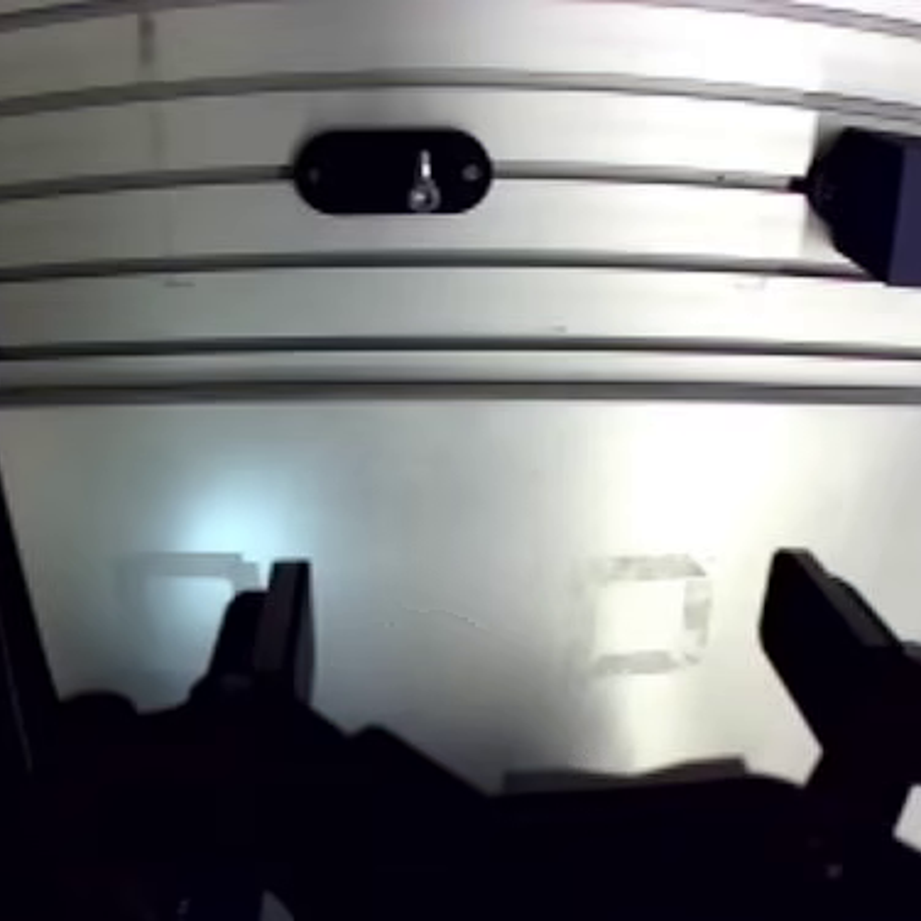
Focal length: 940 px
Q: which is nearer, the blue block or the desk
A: The blue block.
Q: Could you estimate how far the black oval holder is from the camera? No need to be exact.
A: 19 inches.
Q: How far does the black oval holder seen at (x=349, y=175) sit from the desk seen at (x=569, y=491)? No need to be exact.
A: 9 inches.
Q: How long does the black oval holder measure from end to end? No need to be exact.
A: 4 inches.
